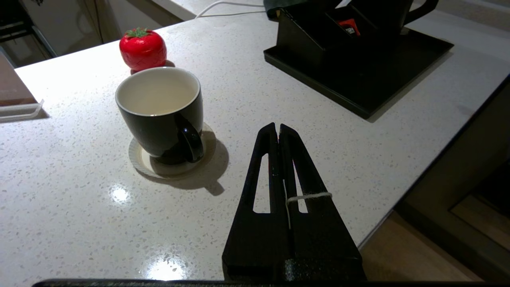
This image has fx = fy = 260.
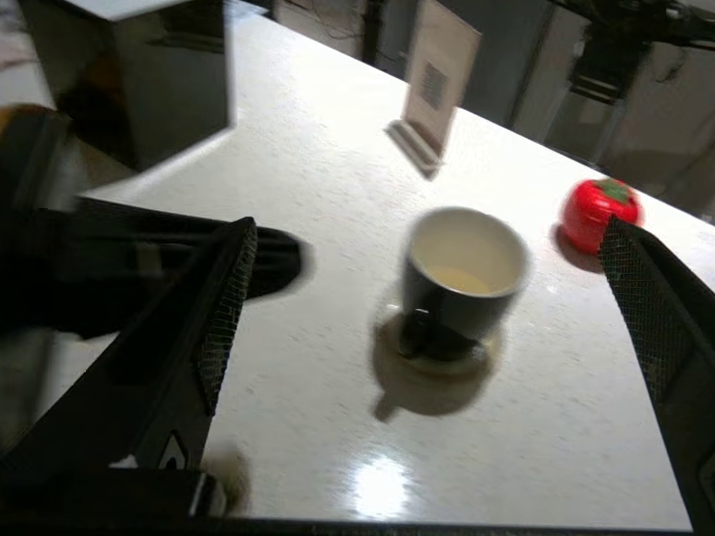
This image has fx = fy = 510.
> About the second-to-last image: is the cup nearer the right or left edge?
left
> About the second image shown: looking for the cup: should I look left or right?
right
